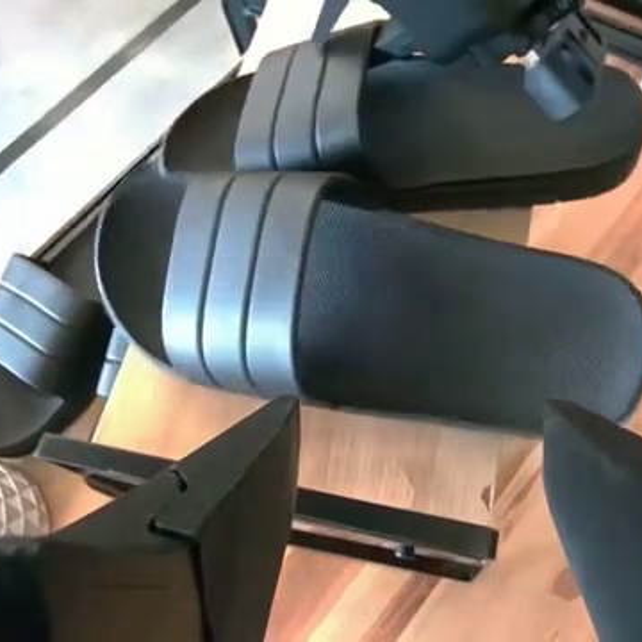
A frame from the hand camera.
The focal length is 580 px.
Input: If the camera image were flipped horizontally, on which side of the ribbed strap at pixel (248,213) would the black slide at pixel (395,115) appear, right or left?
Output: Left.
Input: If you extend the line from the black slide at pixel (395,115) through the ribbed strap at pixel (248,213) beyond the ribbed strap at pixel (248,213), does it keep heading right or left horizontally?
Output: Left.
